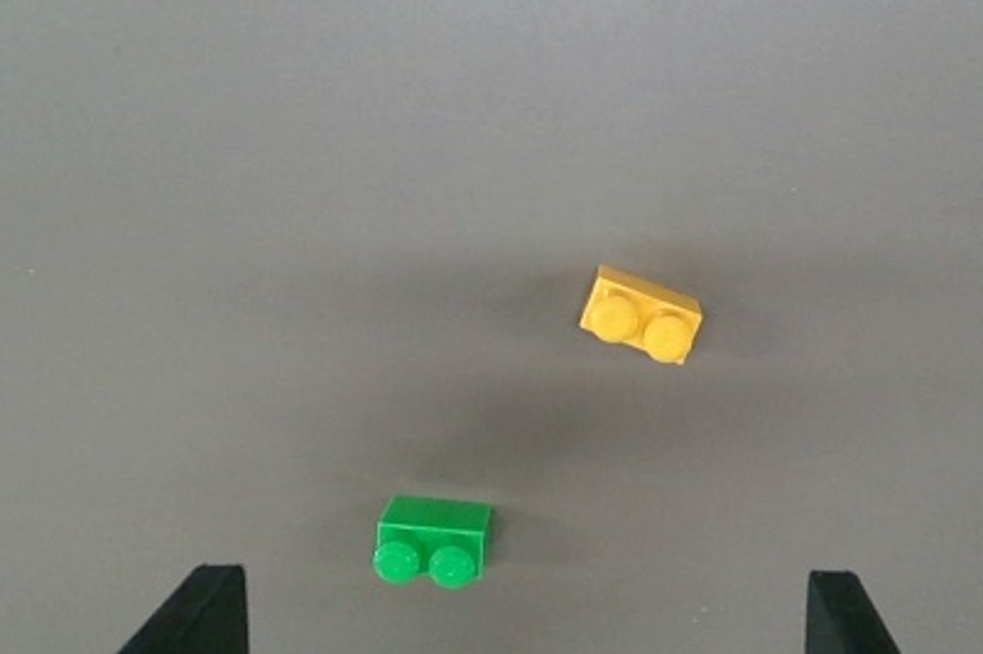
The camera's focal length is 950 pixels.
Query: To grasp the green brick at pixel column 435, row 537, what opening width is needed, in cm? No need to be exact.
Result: About 7 centimetres.
